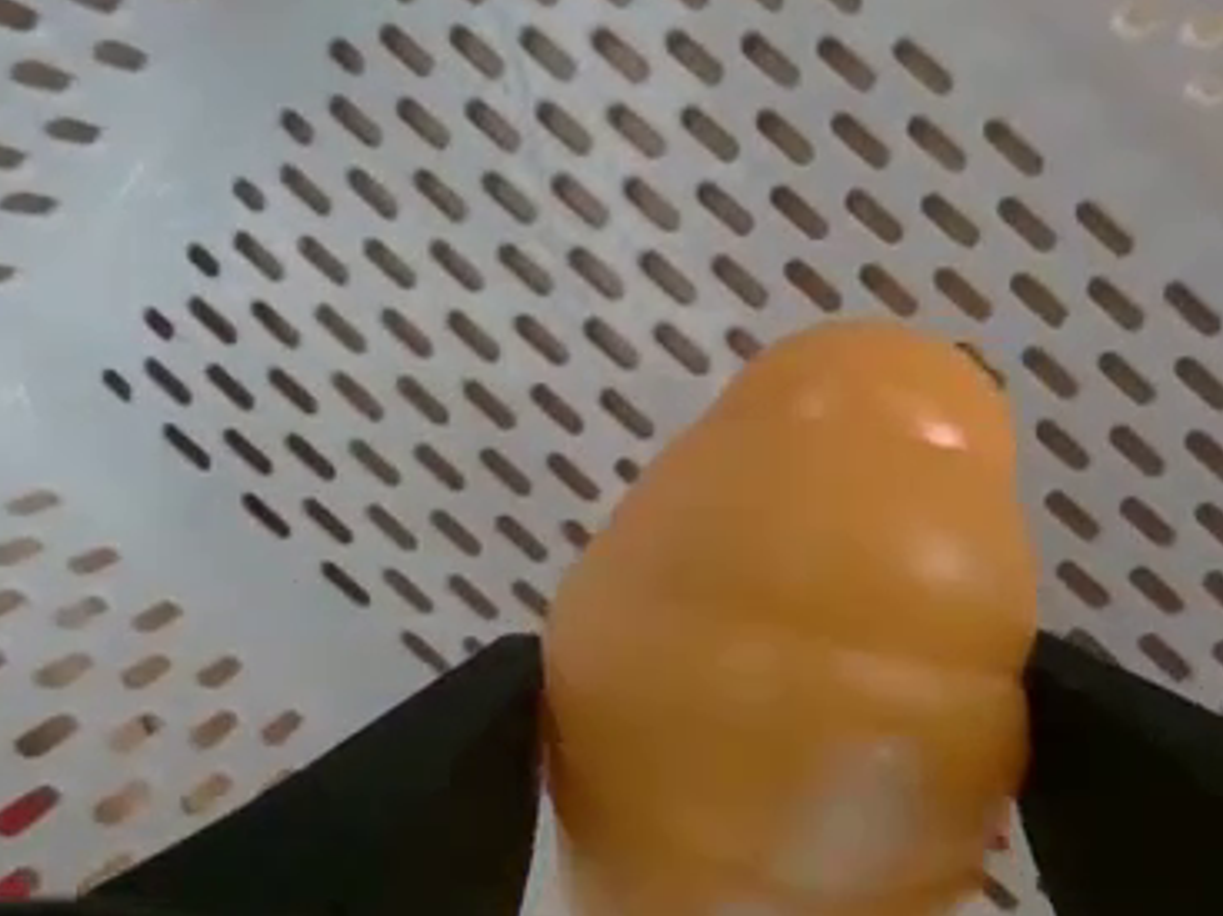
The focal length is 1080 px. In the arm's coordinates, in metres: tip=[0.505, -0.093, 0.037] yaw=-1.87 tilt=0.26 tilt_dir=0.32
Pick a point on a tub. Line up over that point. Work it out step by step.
Tub: pixel (268, 221)
Where the gripper would land: (789, 674)
Offset right in the image: about -0.070 m
Offset up in the image: about 0.047 m
Image right, in the arm's axes = (cos(yaw), sin(yaw)) = (cos(-1.87), sin(-1.87)) = (-0.295, -0.956)
Image up, in the arm's axes = (-sin(yaw), cos(yaw)) = (0.956, -0.295)
Move = offset right * image right + offset up * image up = -0.070 * (-0.295, -0.956) + 0.047 * (0.956, -0.295) = (0.066, 0.053) m
Goal = tip + move = (0.505, -0.093) + (0.066, 0.053) = (0.571, -0.040) m
Length of the move = sqrt(0.066^2 + 0.053^2) = 0.085 m
Lined up before moving (within 0.02 m)? 0.085 >= 0.02, so no
